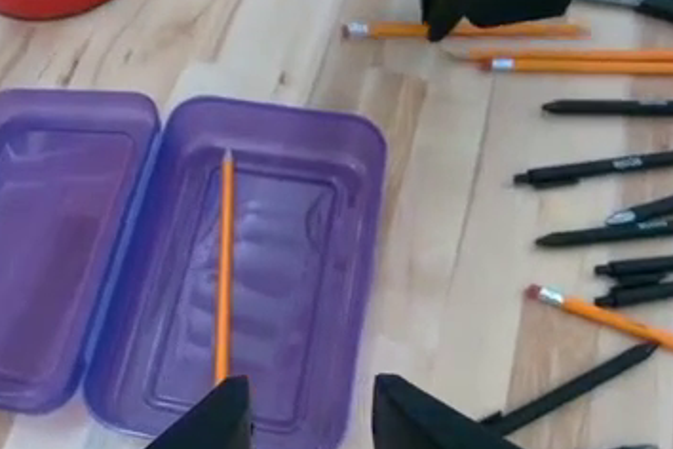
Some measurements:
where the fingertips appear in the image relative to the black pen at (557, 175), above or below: below
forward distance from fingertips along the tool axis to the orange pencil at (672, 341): 23cm
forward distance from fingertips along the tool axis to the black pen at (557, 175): 31cm
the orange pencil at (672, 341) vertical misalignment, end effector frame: down: 9cm
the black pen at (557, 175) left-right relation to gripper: right
